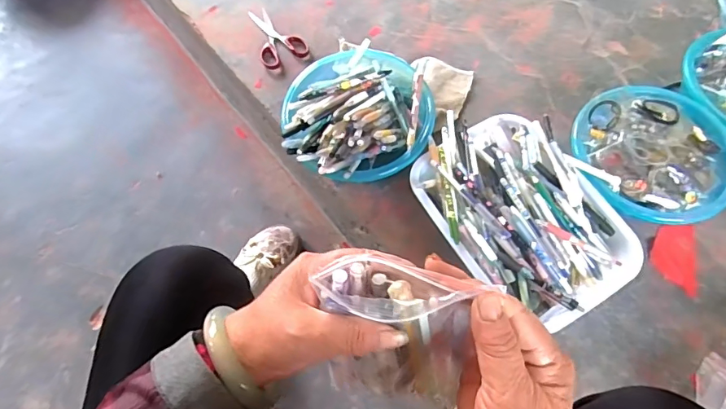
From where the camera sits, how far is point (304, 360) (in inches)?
10.86

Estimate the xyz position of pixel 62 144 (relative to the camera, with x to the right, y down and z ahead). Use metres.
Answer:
(-0.617, -0.123, 0.983)

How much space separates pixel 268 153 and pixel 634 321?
2.308ft

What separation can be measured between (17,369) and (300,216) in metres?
0.53

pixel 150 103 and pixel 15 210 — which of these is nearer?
pixel 15 210

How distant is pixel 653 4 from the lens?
910 millimetres

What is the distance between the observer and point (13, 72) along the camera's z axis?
40.94 inches

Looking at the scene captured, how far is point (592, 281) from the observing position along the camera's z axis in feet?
2.02

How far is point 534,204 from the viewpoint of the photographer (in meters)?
0.60

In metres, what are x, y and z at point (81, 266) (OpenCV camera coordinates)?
(-0.499, 0.111, 0.849)

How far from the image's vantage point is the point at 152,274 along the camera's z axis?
39.0cm

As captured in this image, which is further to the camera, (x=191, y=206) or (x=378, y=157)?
(x=191, y=206)

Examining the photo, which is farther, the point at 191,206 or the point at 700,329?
the point at 191,206

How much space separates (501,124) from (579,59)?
0.28 metres

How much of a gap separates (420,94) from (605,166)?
0.941 feet

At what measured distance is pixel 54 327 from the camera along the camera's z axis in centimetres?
80.6

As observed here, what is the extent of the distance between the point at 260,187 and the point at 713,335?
77.3 centimetres

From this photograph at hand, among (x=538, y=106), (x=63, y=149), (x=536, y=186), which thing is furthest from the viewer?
(x=63, y=149)

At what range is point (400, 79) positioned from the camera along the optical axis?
76.5 cm

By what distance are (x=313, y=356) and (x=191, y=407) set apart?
0.249 ft

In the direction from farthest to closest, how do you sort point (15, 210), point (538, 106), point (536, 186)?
point (15, 210) > point (538, 106) > point (536, 186)

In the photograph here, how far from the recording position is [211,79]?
102.1cm

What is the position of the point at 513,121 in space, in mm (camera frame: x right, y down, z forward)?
(220, -121, 686)
